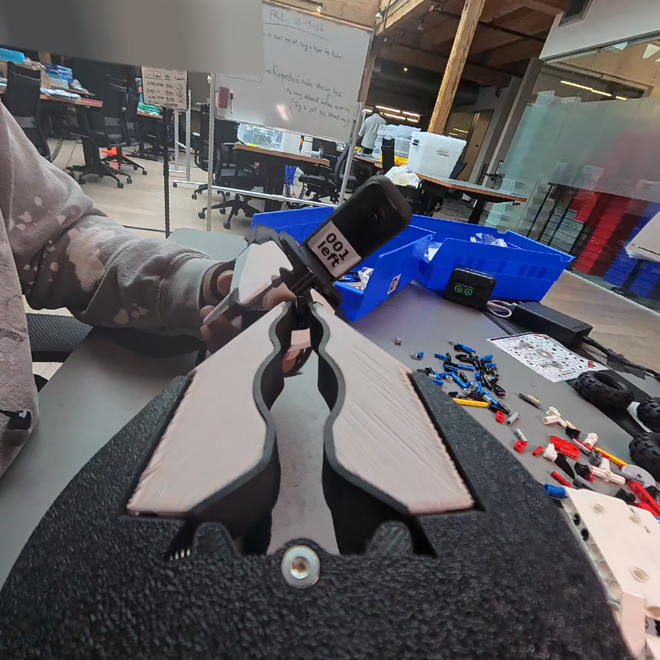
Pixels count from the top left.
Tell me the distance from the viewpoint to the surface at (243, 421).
7.9 cm, roughly.

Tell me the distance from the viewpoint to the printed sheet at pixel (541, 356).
52.6 cm, roughly.

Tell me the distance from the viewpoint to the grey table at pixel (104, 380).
29.5 cm, roughly.

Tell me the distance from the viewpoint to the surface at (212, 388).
8.8 cm, roughly.

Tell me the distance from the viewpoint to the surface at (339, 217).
27.9 cm, roughly.

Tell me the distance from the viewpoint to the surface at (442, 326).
55.9 cm, roughly.

